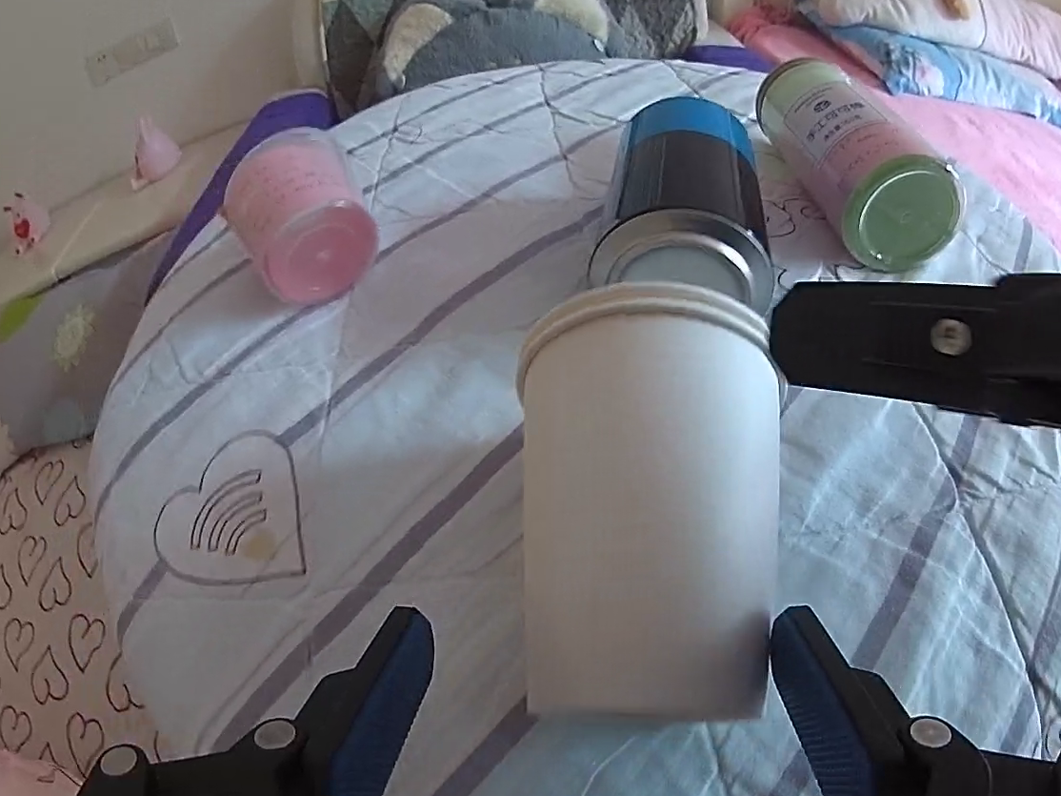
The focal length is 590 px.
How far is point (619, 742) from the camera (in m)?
0.139
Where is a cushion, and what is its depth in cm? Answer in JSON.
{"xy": [909, 64], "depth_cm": 76.0}
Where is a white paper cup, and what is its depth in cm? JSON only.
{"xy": [650, 387], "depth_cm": 12.0}
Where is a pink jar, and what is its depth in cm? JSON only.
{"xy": [295, 210], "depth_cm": 20.2}
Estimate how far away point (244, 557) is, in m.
0.166
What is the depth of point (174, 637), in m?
0.150
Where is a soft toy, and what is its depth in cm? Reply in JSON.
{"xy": [444, 33], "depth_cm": 71.5}
